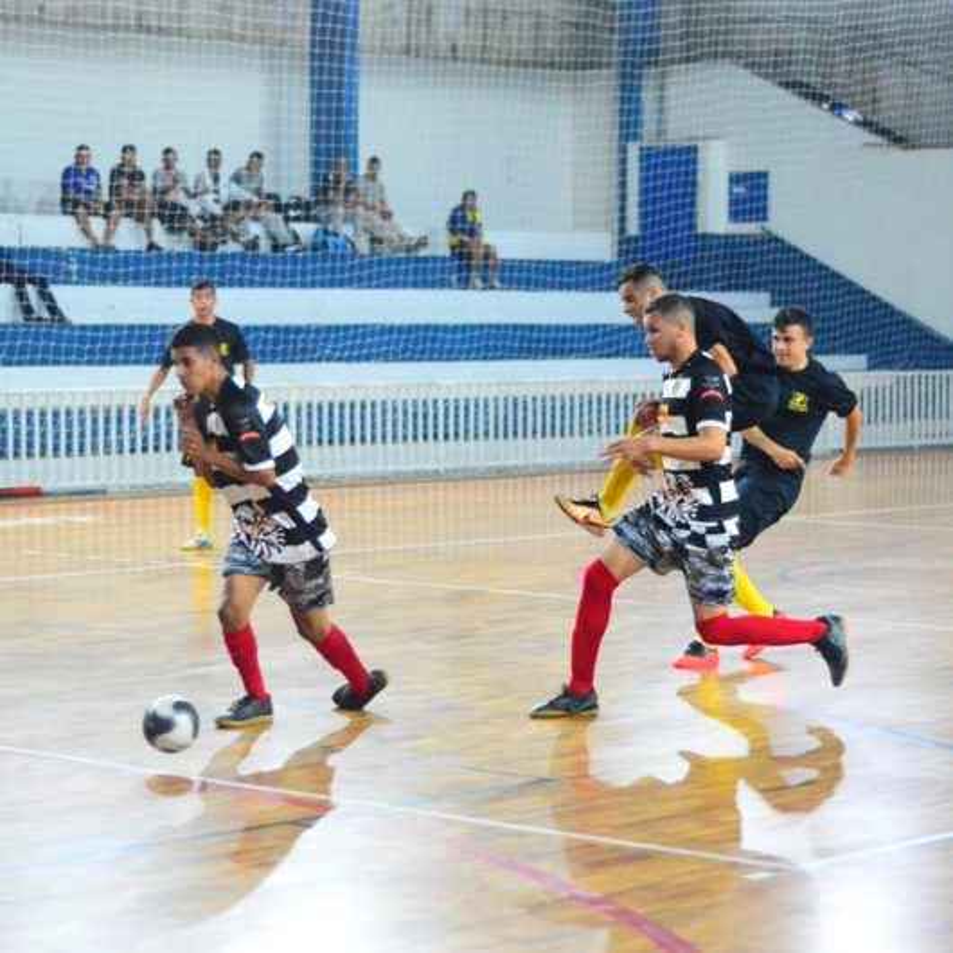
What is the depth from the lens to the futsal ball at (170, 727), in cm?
793.8
